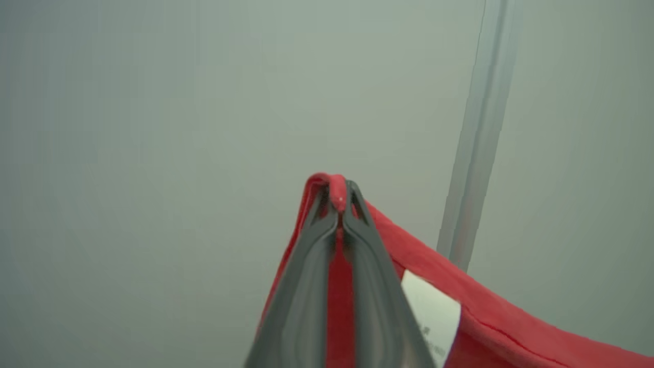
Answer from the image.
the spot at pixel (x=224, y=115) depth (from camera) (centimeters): 35.6
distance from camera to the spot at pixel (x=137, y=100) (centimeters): 34.0
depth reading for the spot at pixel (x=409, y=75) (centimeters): 37.7
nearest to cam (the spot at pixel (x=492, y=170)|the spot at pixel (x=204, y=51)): spot at pixel (x=204, y=51)
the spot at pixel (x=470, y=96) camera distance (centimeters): 39.4
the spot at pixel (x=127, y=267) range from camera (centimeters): 37.3
